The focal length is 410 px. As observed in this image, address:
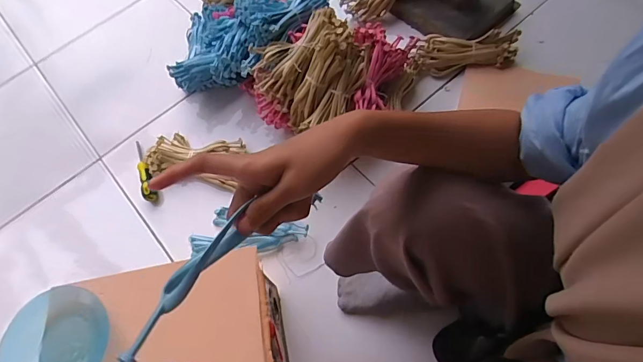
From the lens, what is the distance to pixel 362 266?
584mm

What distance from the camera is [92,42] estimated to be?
1.124m

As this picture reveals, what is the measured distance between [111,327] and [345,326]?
38.4cm

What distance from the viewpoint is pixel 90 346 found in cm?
47.7

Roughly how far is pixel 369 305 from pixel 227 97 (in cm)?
59.5

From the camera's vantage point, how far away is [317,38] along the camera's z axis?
2.416ft

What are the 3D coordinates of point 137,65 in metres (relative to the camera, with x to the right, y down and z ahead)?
(-0.546, -0.343, 1.205)

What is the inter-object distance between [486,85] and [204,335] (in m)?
0.736

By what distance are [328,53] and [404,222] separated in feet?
1.445

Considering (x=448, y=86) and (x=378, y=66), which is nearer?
(x=378, y=66)

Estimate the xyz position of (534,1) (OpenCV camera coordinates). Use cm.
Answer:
(49.4, -41.4, 93.9)

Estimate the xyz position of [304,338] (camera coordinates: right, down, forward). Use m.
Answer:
(-0.030, 0.277, 0.714)

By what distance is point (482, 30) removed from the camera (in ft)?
3.004

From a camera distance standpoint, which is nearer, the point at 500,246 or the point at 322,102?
the point at 500,246

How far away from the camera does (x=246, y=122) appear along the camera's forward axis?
101.7cm

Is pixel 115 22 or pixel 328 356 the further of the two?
pixel 115 22

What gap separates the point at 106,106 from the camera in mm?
1289

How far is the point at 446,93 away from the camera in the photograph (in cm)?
87.9

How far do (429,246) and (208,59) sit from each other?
0.669m

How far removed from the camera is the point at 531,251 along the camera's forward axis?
379 mm

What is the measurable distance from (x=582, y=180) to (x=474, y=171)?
105 mm

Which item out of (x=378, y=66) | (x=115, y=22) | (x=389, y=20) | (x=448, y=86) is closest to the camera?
(x=378, y=66)

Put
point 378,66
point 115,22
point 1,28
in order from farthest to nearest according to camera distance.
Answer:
1. point 1,28
2. point 115,22
3. point 378,66
